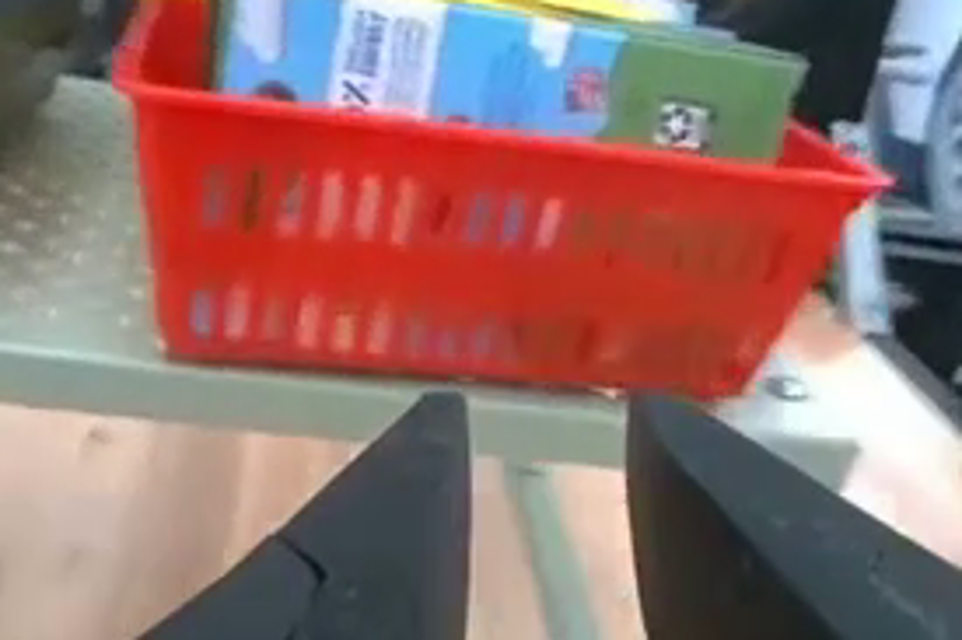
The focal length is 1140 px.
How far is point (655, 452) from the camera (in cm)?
9.2
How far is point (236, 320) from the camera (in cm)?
22.6
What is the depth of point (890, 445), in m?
0.562
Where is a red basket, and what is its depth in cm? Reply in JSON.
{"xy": [397, 246], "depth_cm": 22.2}
